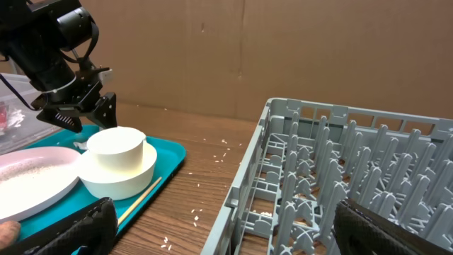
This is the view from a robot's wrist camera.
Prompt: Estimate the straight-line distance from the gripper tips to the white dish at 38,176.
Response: About 16.6 in.

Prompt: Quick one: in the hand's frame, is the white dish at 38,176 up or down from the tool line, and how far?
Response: Down 6.3 in.

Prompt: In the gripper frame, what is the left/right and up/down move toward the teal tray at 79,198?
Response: Left 8.7 in / down 6.7 in.

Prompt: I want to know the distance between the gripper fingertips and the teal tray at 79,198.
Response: About 13.4 in.

